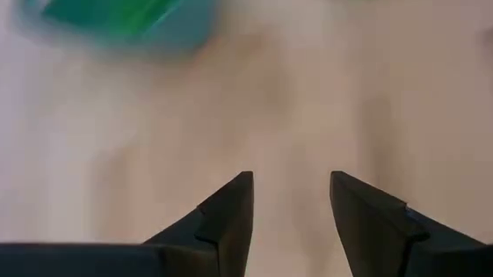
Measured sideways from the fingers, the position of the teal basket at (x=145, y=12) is 11.7 cm left.
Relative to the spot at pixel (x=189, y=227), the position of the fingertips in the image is higher.
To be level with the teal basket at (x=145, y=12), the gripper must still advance 17.5 cm.
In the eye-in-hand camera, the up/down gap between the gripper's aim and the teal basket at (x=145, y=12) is 7.5 cm up.
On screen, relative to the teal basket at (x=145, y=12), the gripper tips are lower.
